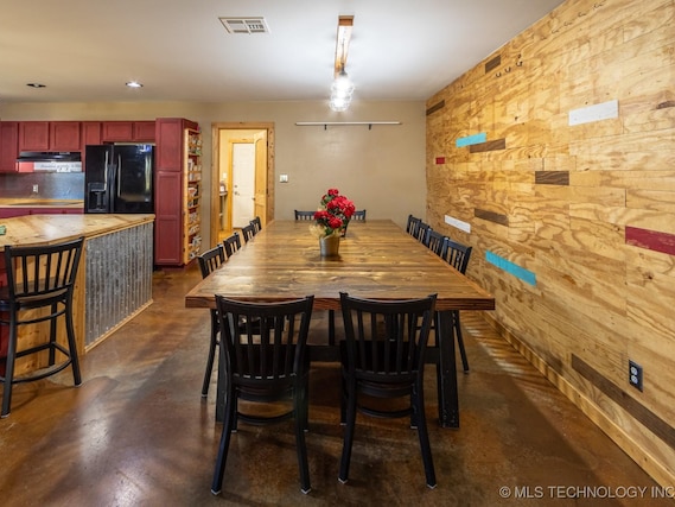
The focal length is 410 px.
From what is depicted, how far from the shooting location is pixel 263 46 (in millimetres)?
3624

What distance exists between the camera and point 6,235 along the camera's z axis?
271cm

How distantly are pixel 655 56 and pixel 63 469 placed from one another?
320 centimetres

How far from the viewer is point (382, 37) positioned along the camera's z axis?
3380 mm

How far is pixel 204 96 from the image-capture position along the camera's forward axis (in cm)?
576

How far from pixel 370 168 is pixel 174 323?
372 cm

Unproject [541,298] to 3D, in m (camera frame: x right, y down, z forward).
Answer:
(1.41, 0.31, 2.88)

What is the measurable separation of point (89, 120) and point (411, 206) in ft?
16.3

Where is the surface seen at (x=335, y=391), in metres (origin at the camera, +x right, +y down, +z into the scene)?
(-0.02, 0.86, 2.58)

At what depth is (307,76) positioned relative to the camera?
4.65 meters

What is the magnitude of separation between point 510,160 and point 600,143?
1.17 meters

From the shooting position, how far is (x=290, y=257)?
275 centimetres

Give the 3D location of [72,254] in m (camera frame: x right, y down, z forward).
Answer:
(-1.82, 0.01, 2.83)

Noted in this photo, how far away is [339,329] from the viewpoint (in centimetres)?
351

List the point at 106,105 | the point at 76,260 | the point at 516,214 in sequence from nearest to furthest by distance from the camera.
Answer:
the point at 76,260 → the point at 516,214 → the point at 106,105

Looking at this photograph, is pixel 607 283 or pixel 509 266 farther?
pixel 509 266

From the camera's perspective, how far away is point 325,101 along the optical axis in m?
6.07

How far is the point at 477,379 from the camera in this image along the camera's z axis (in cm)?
278

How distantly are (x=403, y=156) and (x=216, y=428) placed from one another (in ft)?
16.3

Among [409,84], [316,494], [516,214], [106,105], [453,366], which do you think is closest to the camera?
[316,494]

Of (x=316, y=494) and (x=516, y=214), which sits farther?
(x=516, y=214)

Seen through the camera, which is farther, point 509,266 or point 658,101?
point 509,266

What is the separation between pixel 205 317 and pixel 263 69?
2.63 meters
